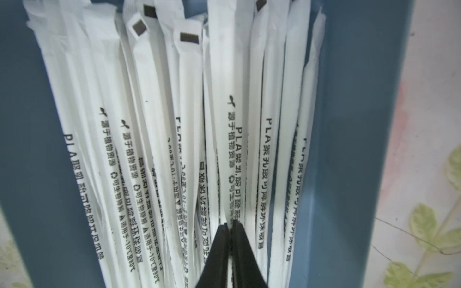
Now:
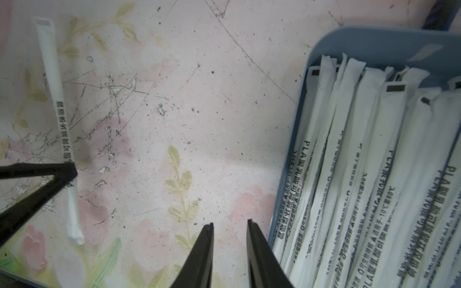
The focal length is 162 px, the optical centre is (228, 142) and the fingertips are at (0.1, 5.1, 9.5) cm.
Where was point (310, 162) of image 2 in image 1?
[84, 161]
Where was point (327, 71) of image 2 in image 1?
[42, 22]
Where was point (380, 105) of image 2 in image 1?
[135, 59]
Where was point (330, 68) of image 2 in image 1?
[45, 17]
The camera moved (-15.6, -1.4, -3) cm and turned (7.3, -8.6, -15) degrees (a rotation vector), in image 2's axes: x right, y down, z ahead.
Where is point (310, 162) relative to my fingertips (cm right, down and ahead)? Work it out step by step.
Match in image 1: (84, 161)
Lens distortion: small
Without the rotation = (84, 161) rotated by (-7.3, 8.6, 15) degrees = (119, 147)
Shift in x = 119 − 310 = -191 px
Pixels from centre = 119 − 228 = -109 px
Depth = (focal length × move right − pixels from centre × move ahead) / shift = (162 × (-15.6) − (-109) × (-3)) / (-191) = (-2527.2 − 327) / (-191) = -2854.2 / (-191) = 14.9 cm
Right of the camera = (x − centre x) × depth / focal length = (310 − 228) × 14.9 / 162 = 7.5 cm
Down from the camera = (y − centre y) × depth / focal length = (162 − 142) × 14.9 / 162 = 1.8 cm
From the fingertips = (right, down, depth) − fingertips = (7.5, 1.8, 14.9) − (0.1, 5.1, 9.5) = (7.4, -3.3, 5.4) cm
Between the fingers? no
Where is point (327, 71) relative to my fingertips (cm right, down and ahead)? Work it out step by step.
Match in image 1: (42, 22)
Lens distortion: small
Without the rotation = (42, 22) rotated by (-7.3, 8.6, 15) degrees = (128, 32)
Shift in x = 128 − 327 = -199 px
Pixels from centre = 128 − 228 = -100 px
Depth = (focal length × move right − pixels from centre × move ahead) / shift = (162 × (-15.6) − (-100) × (-3)) / (-199) = (-2527.2 − 300) / (-199) = -2827.2 / (-199) = 14.2 cm
Right of the camera ≈ 8.8 cm
Down from the camera ≈ -5.8 cm
From the fingertips = (right, down, depth) − fingertips = (8.8, -5.8, 14.2) − (0.1, 5.1, 9.5) = (8.7, -10.9, 4.7) cm
Between the fingers? no
